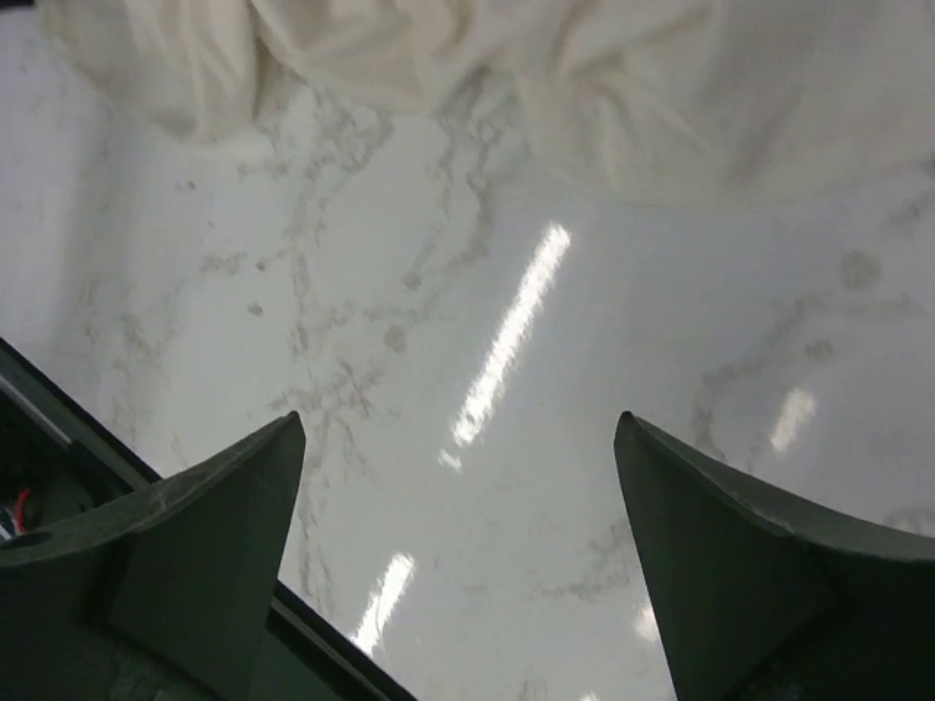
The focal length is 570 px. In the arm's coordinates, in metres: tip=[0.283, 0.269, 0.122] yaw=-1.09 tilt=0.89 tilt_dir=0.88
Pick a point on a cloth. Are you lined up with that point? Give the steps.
Cloth: at (699, 102)
Where the gripper would land if lowered straight down: (567, 383)
Offset right in the picture ≈ 0.052 m
Offset up in the picture ≈ 0.110 m
Picture right, in the arm's axes = (cos(yaw), sin(yaw)) = (cos(-1.09), sin(-1.09)) = (0.462, -0.887)
Picture up, in the arm's axes = (-sin(yaw), cos(yaw)) = (0.887, 0.462)
Move = offset right × picture right + offset up × picture up = 0.052 × (0.462, -0.887) + 0.110 × (0.887, 0.462) = (0.122, 0.005) m
New position = tip + move = (0.283, 0.269) + (0.122, 0.005) = (0.405, 0.274) m
Length of the move = √(0.122² + 0.005²) = 0.122 m
Lined up (within 0.02 m)? 0.122 ≥ 0.02, so no
